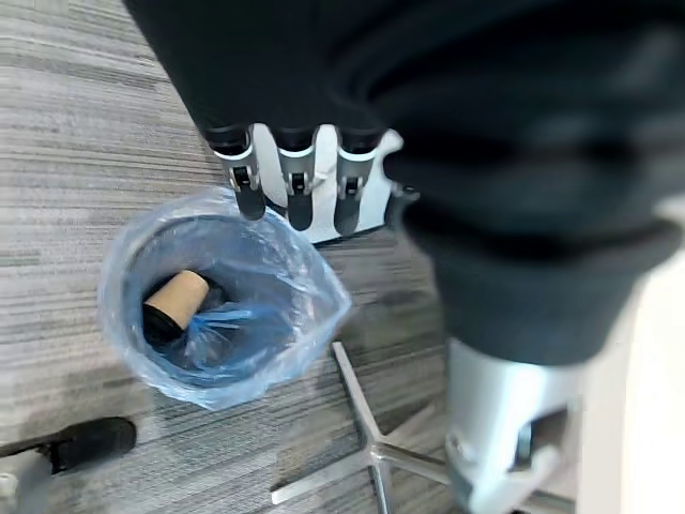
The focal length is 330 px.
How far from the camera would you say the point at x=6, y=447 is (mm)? 438 mm.
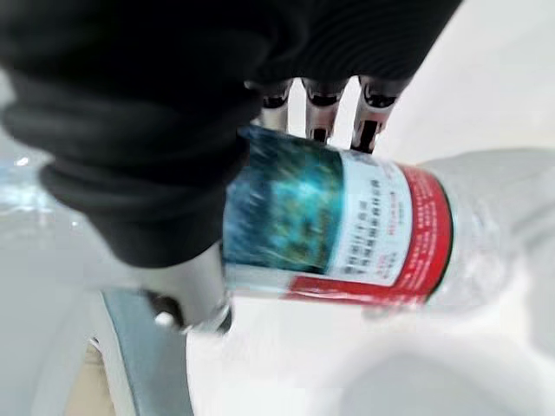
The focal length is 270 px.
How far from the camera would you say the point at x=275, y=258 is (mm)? 85 mm.
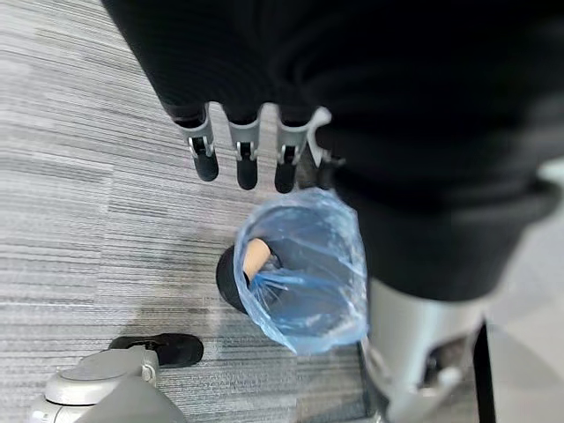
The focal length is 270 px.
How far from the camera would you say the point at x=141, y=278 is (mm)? 554 mm.
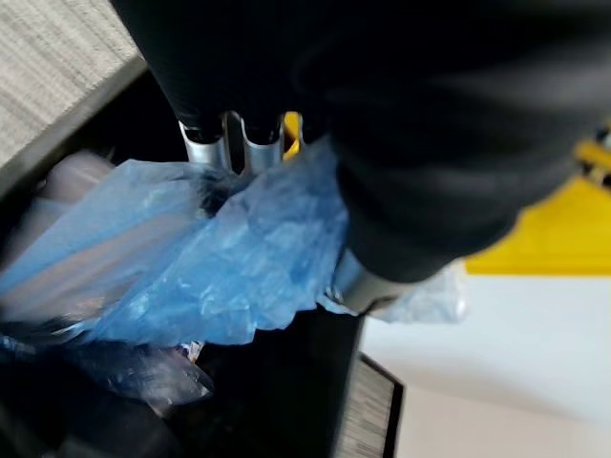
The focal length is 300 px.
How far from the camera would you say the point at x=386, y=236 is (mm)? 61 mm.
